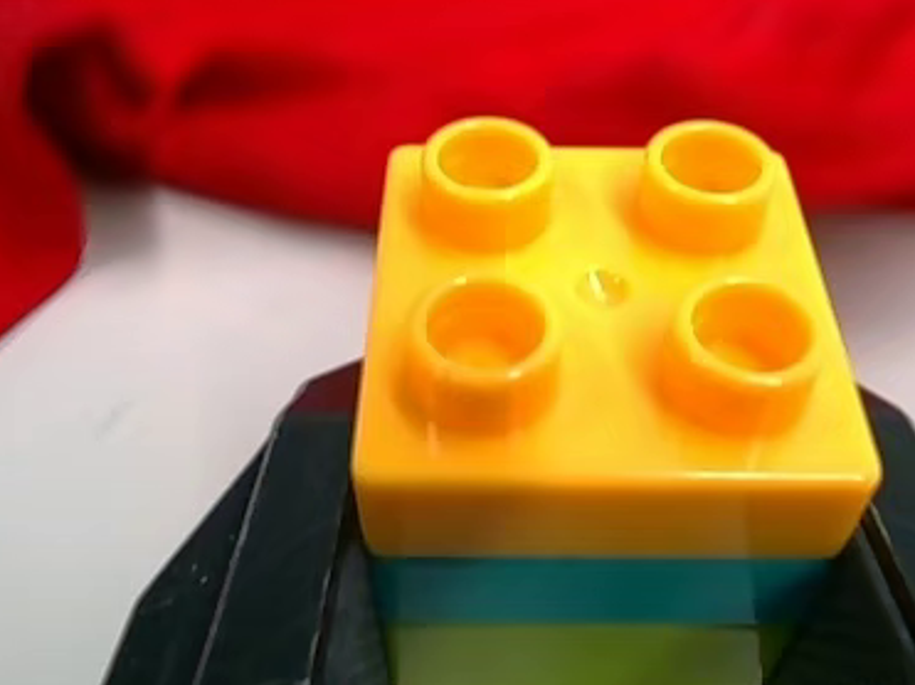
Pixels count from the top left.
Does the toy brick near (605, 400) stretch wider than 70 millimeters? No
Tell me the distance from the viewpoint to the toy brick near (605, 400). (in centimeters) ~6.4 centimeters
